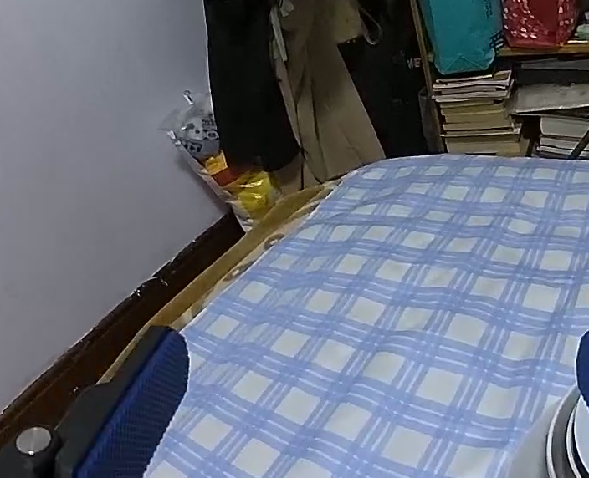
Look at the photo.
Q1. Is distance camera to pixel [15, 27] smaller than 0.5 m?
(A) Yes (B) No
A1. (B) No

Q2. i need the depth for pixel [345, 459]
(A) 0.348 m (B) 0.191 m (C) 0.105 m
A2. (A) 0.348 m

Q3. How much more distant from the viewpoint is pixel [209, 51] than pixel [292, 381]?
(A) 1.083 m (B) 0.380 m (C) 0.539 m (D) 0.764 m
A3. (D) 0.764 m

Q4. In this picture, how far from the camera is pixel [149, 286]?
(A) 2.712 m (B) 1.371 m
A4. (B) 1.371 m

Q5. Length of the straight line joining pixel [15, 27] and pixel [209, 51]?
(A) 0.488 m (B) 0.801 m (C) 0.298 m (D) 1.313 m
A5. (A) 0.488 m

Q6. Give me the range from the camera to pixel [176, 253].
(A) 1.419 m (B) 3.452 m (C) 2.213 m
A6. (A) 1.419 m

